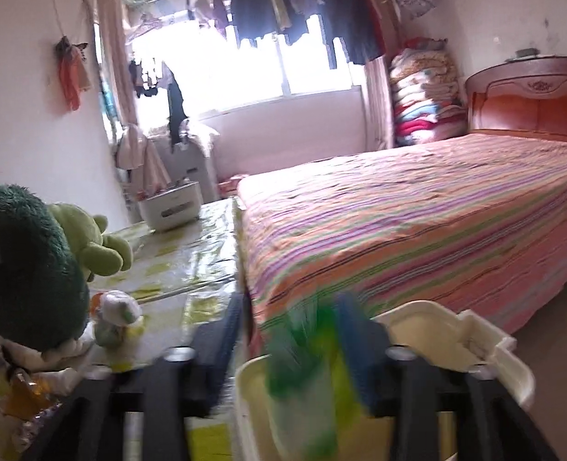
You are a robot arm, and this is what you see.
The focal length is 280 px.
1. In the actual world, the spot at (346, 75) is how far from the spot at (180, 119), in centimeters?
189.7 centimeters
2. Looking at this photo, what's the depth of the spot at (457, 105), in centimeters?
207.0 centimeters
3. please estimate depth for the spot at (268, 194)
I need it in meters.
1.034 meters
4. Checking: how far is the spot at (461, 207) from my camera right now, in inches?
19.5 inches
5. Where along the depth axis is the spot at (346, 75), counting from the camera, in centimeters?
273.6 centimeters
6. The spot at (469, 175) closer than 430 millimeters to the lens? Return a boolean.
false
